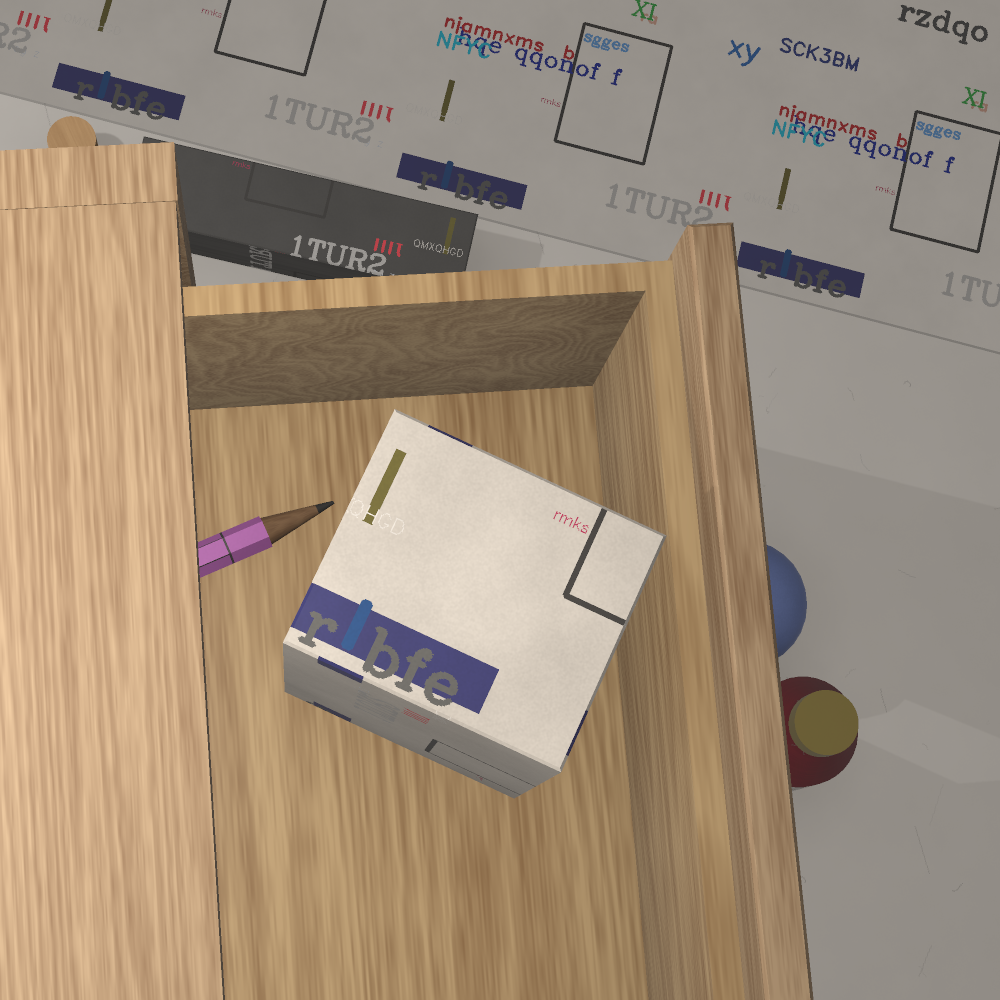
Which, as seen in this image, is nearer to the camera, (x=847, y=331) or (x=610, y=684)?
(x=610, y=684)

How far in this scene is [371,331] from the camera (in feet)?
2.074

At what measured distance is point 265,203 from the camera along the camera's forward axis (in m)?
1.189

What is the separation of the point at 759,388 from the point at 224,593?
23.21 inches

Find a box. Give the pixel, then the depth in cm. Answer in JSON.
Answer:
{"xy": [313, 222], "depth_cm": 118.9}

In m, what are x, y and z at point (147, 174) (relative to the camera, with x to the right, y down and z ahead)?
(-0.086, -0.080, 0.561)

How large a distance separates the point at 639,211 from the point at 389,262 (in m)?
1.001

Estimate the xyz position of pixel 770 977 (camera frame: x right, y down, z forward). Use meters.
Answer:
(0.066, 0.116, 0.557)

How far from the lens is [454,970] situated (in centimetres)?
68.5

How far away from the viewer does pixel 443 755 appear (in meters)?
0.665

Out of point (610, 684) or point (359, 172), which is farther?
point (359, 172)

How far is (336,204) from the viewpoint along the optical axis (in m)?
1.192

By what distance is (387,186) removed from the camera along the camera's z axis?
7.033ft

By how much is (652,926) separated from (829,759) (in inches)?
16.40

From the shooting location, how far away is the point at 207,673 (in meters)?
0.695

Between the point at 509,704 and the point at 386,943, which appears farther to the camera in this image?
the point at 386,943

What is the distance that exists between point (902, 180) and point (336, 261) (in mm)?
1123

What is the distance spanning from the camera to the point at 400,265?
118.9 centimetres
